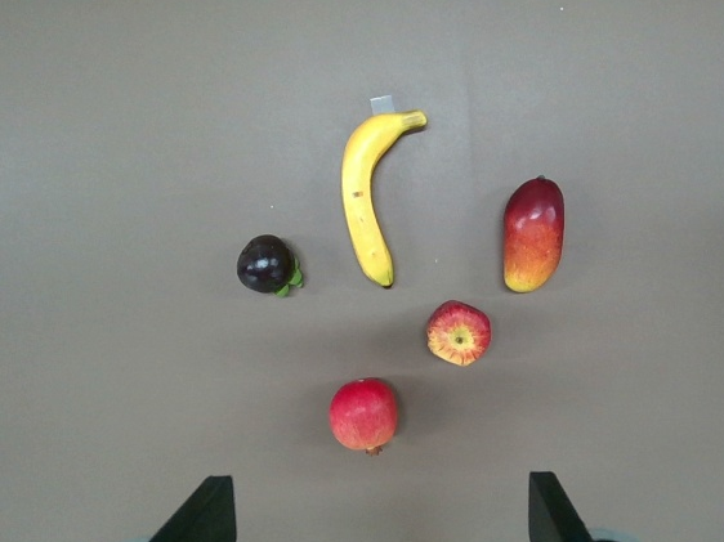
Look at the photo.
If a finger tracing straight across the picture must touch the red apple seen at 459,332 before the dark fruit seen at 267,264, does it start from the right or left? right
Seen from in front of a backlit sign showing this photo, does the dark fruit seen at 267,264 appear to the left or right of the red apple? left
